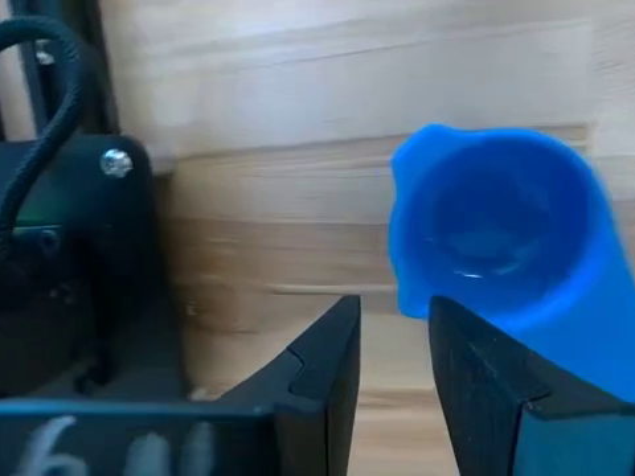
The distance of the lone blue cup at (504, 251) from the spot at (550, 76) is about 2 in.
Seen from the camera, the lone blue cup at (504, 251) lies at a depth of 5 in.
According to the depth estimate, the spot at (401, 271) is 5 in from the camera.
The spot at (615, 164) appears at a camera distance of 5 in.
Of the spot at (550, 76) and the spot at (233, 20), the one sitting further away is the spot at (233, 20).
